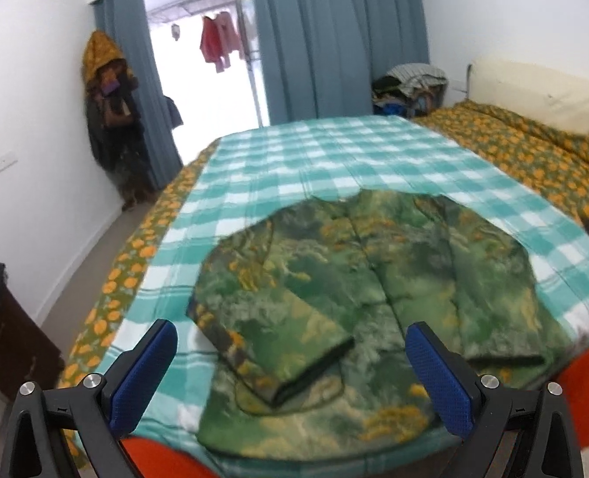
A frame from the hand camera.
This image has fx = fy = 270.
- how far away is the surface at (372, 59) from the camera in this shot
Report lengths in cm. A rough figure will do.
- ~166 cm.
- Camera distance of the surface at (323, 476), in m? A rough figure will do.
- ~0.21 m.
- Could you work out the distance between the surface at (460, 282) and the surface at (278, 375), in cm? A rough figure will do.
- ~32 cm.
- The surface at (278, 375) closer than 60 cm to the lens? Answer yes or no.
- Yes.
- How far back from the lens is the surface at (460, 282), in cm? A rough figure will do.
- ~38 cm.
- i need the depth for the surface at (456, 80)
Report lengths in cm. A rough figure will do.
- ~144 cm.
